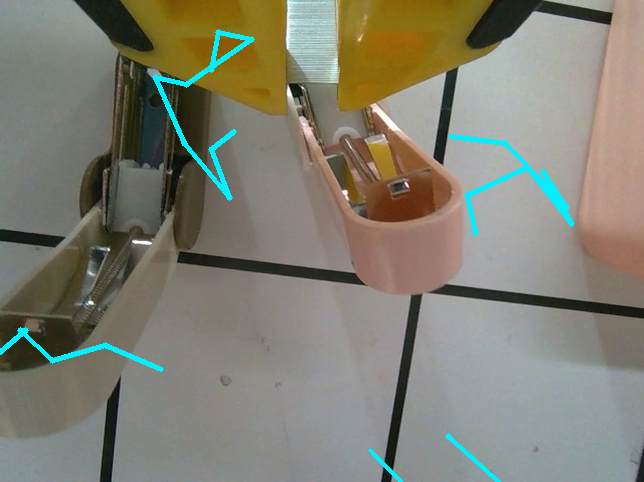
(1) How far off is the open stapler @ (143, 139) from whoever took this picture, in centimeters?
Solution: Somewhere near 11.5 centimeters.
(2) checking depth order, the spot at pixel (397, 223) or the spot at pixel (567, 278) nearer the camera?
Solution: The spot at pixel (397, 223) is in front.
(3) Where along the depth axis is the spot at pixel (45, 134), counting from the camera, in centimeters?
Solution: The depth is 12.6 centimeters.
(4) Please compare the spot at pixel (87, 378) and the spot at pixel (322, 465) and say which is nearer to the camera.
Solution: The spot at pixel (87, 378) is closest.
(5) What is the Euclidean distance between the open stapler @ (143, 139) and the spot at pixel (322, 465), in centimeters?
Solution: Close to 12.7 centimeters.
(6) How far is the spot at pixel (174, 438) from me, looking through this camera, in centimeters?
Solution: The depth is 13.9 centimeters.
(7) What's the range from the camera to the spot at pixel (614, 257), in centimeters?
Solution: Looks like 12.5 centimeters.
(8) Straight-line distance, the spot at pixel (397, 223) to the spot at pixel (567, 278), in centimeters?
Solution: Estimated: 11.2 centimeters.
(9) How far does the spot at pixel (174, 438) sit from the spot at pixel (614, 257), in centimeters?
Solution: They're about 15.9 centimeters apart.
